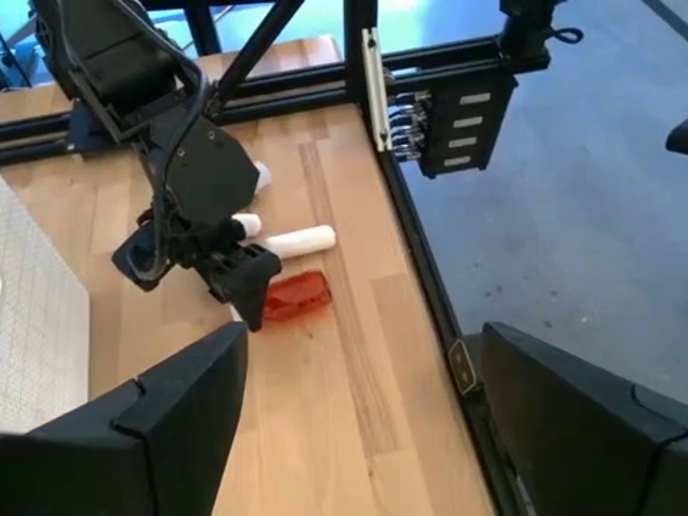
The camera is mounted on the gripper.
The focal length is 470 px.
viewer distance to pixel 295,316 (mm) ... 499
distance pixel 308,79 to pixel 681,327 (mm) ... 1287
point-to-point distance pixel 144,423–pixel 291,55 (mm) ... 786
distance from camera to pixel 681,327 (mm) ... 1365
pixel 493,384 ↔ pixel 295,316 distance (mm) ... 410
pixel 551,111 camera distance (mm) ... 1884
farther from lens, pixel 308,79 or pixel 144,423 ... pixel 308,79
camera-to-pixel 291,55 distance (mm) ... 758
